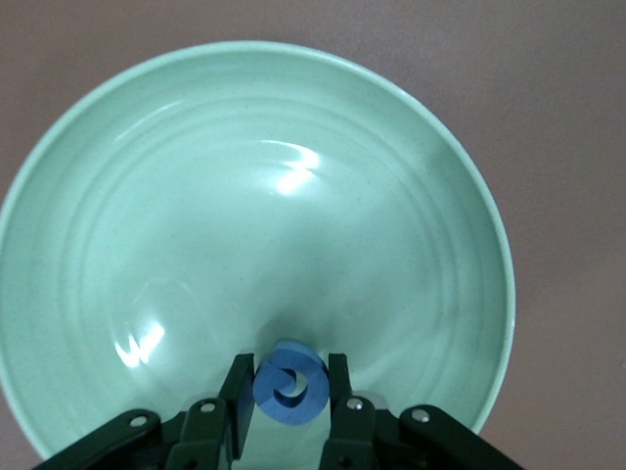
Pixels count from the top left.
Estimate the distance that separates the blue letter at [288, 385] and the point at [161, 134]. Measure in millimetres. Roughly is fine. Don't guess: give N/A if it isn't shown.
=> 112 millimetres
